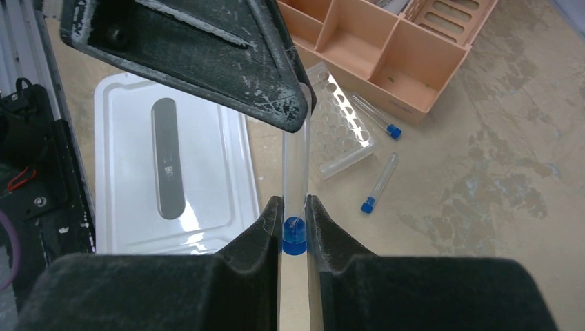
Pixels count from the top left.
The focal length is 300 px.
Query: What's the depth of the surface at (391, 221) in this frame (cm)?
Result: The depth is 36.7 centimeters.
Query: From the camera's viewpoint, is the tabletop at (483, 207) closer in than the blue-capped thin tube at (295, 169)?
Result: No
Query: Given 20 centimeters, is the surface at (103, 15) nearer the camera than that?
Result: Yes
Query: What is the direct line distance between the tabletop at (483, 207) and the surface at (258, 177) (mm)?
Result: I'd say 282 millimeters.
